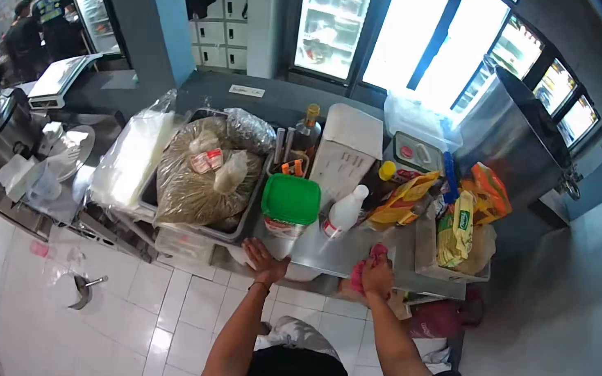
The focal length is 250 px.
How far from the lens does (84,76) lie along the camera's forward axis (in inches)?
30.08

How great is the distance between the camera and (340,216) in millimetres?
624

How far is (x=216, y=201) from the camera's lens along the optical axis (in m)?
0.56

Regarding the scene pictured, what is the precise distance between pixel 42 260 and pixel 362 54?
3.17 metres

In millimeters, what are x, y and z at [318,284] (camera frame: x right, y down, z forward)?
(106, 540, 1347)

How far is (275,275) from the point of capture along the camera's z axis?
59.6cm

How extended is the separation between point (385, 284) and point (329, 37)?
199.4 cm

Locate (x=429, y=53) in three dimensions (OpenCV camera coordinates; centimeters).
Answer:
(94.1, -97.8, 145.3)

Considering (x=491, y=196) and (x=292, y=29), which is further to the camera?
(x=292, y=29)

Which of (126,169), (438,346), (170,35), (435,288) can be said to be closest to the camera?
(170,35)

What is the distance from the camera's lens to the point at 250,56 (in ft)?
6.08

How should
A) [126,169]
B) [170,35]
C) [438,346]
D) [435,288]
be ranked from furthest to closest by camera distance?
1. [438,346]
2. [435,288]
3. [126,169]
4. [170,35]

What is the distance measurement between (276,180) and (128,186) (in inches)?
17.70

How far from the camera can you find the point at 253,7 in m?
1.50

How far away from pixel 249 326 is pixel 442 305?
1.15 m

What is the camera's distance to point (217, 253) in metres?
1.39

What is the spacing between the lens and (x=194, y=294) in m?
1.33

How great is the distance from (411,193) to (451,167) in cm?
24.6

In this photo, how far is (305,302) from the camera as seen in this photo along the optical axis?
140.8cm

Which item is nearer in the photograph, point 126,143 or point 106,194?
point 106,194

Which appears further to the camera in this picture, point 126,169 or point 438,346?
point 438,346

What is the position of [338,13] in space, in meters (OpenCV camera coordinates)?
(0.349, -1.404, 1.650)

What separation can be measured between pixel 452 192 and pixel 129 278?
1.80 metres
